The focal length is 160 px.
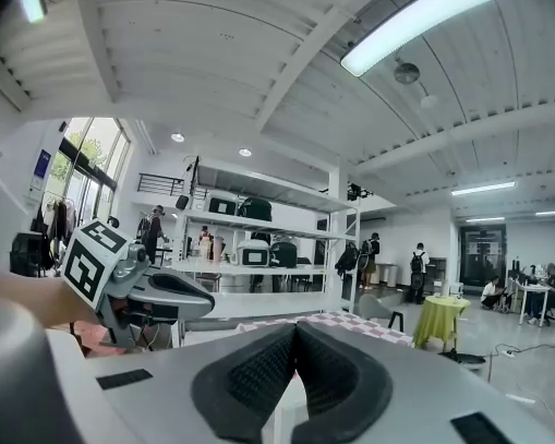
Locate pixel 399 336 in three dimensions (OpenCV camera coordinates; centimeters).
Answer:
(65.8, 62.0, 62.4)

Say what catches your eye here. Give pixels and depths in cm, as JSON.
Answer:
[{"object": "cloth", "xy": [361, 324], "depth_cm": 84.0}, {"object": "small yellow-green covered table", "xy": [442, 320], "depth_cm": 108.8}]

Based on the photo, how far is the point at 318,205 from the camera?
2.23 m

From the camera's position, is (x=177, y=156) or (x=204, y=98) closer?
(x=204, y=98)

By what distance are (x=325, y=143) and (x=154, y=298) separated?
2798 millimetres

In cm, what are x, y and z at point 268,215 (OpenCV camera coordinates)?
(-9.3, -6.9, 173.6)

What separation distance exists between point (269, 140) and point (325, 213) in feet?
4.51

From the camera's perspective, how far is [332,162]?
8.481ft

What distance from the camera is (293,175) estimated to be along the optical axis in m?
6.91

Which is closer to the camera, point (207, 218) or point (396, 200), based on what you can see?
point (207, 218)

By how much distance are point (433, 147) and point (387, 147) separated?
0.71 m

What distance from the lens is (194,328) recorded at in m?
1.60

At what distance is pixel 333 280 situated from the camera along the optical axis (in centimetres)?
229.1

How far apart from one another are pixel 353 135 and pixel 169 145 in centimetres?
730.5

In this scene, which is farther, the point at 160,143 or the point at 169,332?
the point at 160,143

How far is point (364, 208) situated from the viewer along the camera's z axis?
472.3cm

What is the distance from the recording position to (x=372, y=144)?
87.58 inches

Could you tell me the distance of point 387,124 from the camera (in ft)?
5.78
